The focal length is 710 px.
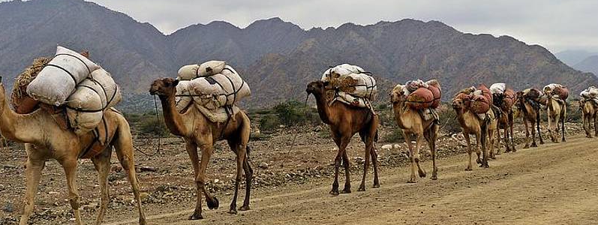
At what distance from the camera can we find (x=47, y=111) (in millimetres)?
9982

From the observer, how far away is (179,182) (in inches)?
734

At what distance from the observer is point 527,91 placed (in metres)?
29.8

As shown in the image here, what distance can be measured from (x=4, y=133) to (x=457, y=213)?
7322 mm

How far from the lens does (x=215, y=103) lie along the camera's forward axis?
42.7ft

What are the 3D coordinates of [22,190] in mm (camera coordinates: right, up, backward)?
(-6829, -1922, -17621)

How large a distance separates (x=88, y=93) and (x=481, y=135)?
48.4ft

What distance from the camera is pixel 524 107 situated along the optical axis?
95.3ft

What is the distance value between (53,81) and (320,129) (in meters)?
29.9

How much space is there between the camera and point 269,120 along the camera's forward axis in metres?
41.1

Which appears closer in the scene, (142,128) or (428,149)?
(428,149)

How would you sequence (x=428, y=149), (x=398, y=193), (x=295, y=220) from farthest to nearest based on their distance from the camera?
(x=428, y=149) → (x=398, y=193) → (x=295, y=220)

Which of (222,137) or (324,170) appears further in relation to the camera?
(324,170)

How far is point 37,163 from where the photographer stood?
10046mm

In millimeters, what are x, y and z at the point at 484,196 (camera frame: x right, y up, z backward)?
(3707, -1688, -14076)

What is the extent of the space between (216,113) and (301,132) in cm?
2532

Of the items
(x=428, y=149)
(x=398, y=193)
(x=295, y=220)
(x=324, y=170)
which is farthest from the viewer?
(x=428, y=149)

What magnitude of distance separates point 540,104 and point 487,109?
9.89 m

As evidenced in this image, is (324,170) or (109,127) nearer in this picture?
(109,127)

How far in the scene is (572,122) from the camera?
48.6m

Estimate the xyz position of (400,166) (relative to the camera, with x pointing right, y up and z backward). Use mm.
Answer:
(3223, -1707, -22454)

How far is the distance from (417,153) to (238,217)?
254 inches

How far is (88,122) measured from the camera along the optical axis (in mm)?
10087
